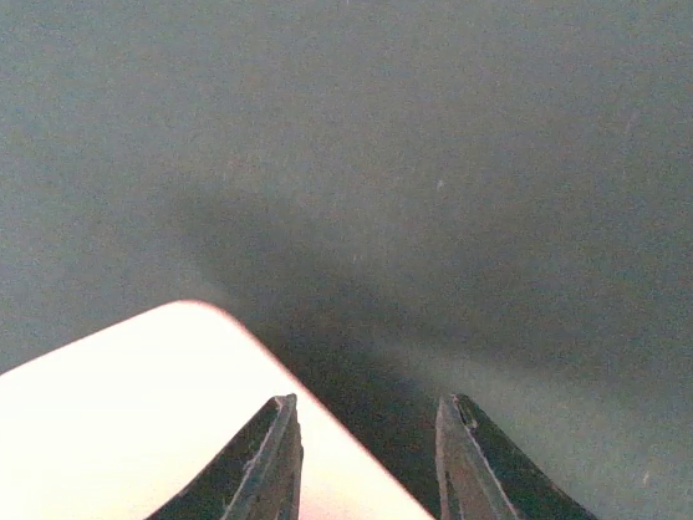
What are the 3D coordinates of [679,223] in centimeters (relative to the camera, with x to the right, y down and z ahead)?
(9.3, -1.0, 13.3)

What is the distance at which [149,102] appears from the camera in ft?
0.566

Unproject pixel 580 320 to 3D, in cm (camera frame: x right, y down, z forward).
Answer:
(6.6, 1.7, 13.7)

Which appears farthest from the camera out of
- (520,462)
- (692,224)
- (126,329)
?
(126,329)

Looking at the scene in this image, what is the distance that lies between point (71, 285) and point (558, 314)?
0.162 m

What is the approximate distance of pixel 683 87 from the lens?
135mm

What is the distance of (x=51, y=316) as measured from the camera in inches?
6.86

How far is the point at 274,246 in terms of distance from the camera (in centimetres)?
15.8

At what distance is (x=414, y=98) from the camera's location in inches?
5.98

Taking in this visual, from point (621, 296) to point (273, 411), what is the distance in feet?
0.341

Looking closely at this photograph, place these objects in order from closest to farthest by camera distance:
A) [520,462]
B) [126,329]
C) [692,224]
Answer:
[520,462]
[692,224]
[126,329]

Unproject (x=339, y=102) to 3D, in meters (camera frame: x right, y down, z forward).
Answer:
(-0.002, -0.051, 0.157)

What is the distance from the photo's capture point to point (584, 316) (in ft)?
0.448

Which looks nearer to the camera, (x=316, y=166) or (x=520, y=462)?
(x=520, y=462)

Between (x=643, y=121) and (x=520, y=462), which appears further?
(x=643, y=121)

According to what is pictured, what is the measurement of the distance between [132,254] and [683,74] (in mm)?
181

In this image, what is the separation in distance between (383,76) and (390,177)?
0.109 ft

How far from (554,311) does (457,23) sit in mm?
94

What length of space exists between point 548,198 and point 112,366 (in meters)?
0.151

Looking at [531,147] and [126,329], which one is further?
[126,329]

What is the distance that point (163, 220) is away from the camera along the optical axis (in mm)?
168

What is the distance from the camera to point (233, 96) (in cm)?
16.5

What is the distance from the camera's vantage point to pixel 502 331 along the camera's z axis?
5.56 inches
